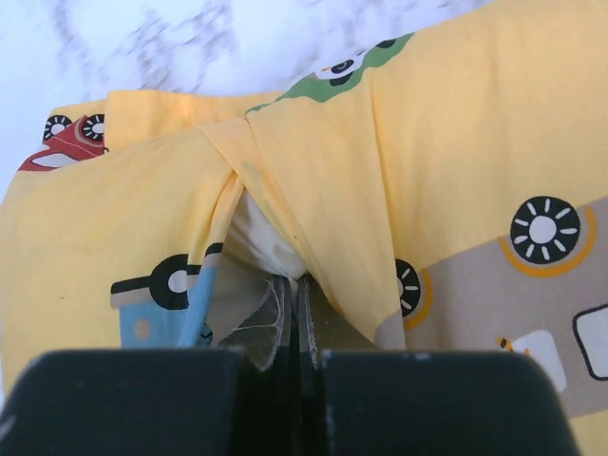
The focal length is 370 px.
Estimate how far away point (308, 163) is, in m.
0.13
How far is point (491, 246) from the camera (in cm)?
12.9
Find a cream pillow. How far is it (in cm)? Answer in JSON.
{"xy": [261, 237], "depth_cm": 12.7}
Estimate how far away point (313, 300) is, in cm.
11.0
